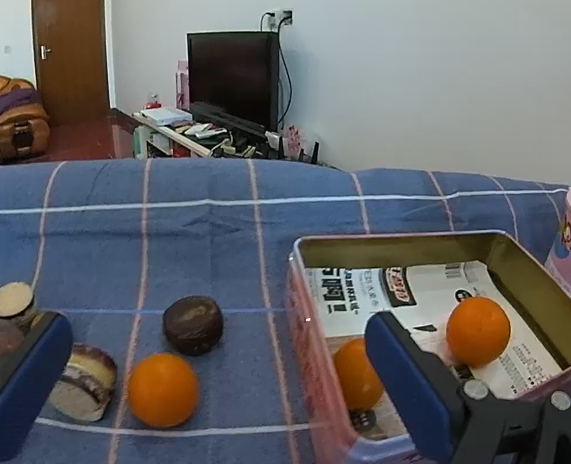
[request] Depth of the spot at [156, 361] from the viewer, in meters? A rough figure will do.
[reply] 0.16 m
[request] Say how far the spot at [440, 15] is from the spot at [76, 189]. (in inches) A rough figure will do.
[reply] 46 in
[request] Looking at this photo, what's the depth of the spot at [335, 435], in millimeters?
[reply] 130 mm
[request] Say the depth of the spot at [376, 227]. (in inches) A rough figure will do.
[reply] 11 in
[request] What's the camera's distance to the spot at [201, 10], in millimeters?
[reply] 1877 mm
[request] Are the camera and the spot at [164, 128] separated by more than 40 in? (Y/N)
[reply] Y
